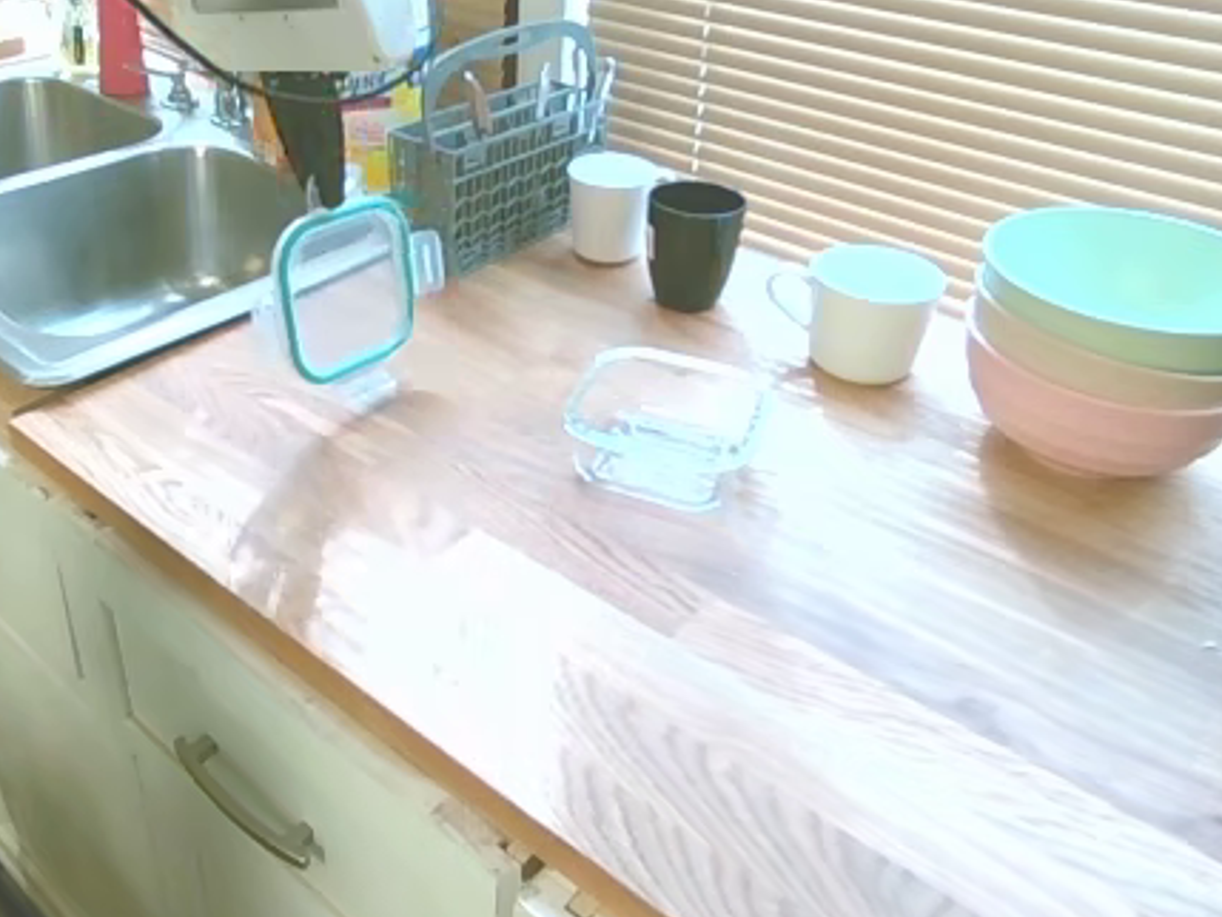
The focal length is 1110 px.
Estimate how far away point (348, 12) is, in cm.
66.4
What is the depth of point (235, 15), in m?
0.733
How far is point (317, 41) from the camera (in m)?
0.693
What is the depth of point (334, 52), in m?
0.688
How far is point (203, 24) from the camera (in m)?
0.759
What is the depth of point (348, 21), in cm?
66.7
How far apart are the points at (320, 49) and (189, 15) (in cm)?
12.8
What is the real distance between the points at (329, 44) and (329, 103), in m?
0.060
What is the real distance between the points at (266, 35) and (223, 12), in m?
0.041
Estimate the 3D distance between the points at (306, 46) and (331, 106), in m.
0.053
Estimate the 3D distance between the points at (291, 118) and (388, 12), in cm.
12.5
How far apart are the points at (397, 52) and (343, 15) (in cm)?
3.9
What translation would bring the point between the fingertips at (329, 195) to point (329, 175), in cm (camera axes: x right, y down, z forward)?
0.2, -1.1, -2.0
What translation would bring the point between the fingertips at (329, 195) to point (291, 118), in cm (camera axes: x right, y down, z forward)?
-2.2, -4.8, -2.9
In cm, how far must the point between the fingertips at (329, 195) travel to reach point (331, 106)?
6.7
